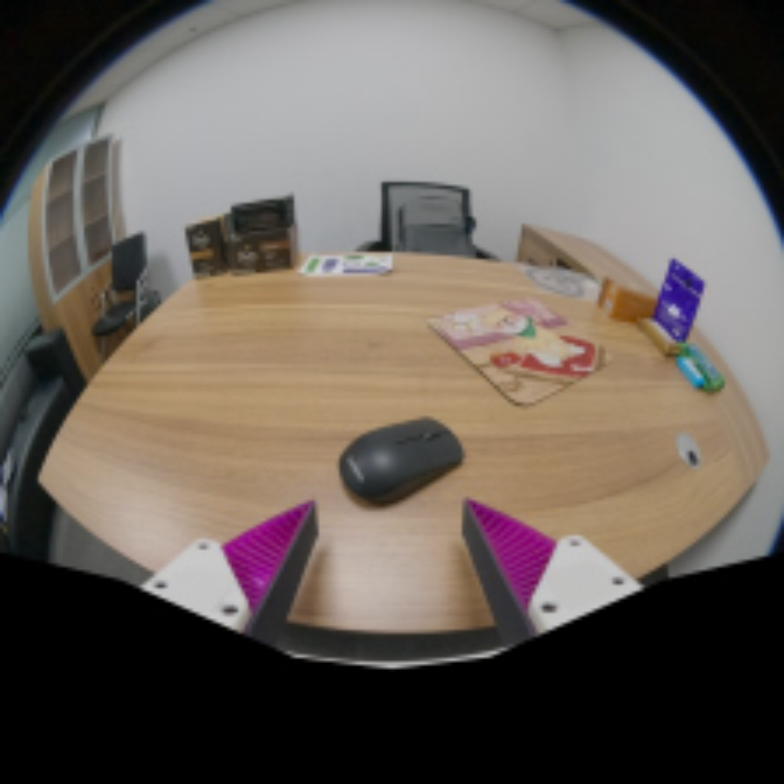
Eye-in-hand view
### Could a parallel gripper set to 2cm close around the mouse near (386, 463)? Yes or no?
no

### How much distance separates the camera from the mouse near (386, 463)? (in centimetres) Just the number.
22.9

